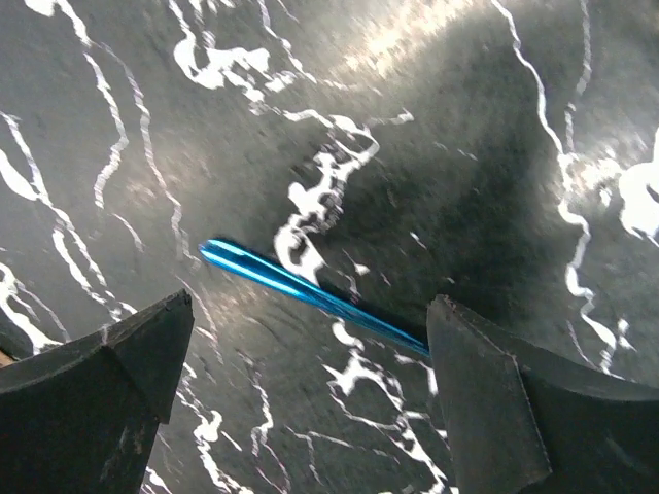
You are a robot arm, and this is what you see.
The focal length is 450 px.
[request] Tell which is farther away: the spot at (x=413, y=54) or the spot at (x=72, y=76).
[reply] spot at (x=72, y=76)
[request] Tell which is farther away: the spot at (x=397, y=248) or the spot at (x=532, y=142).
[reply] spot at (x=397, y=248)
[request] Please tell me the depth of the spot at (x=450, y=185) as seen from the camera. Use metres.
[reply] 0.136
[request] What's the depth of the spot at (x=303, y=64) in this frame? Use metres.
[reply] 0.134
[request] What's the spatial distance between the spot at (x=532, y=142) and the spot at (x=303, y=64)? Use metres.
[reply] 0.070
[request] Tell me the distance between the camera and the spot at (x=418, y=222). Use metres.
[reply] 0.143
